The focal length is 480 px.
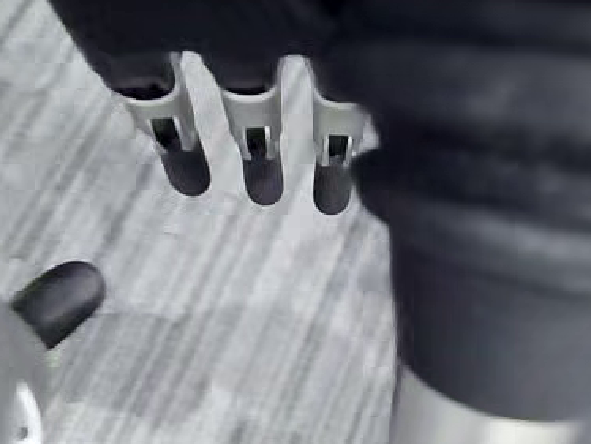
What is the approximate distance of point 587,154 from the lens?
1.97 inches

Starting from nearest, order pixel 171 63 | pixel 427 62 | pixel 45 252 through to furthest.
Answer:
pixel 427 62 → pixel 171 63 → pixel 45 252

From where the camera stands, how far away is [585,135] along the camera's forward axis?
0.163 feet

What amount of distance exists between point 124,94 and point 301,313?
483 mm

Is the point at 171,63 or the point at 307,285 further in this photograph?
the point at 307,285

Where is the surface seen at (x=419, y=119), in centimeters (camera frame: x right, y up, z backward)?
(1.5, 1.2, -5.8)

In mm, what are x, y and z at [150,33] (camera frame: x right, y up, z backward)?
(-26, 33, -93)

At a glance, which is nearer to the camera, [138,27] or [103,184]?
[138,27]

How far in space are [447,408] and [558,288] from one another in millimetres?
22

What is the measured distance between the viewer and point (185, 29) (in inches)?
3.49

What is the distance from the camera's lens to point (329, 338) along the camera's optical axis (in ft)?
1.932

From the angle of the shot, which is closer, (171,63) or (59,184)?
(171,63)

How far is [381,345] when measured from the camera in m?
0.596

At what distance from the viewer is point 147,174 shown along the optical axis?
0.610 m

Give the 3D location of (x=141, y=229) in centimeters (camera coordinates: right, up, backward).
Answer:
(-18.5, -1.2, -59.1)

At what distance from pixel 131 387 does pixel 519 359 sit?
0.557 m

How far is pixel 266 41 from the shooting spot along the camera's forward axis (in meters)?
0.083

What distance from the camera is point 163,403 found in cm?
53.9

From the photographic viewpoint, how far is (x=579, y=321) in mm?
54

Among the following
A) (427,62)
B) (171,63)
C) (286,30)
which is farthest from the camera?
(171,63)

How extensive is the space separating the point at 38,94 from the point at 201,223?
242 mm

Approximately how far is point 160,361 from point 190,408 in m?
0.065
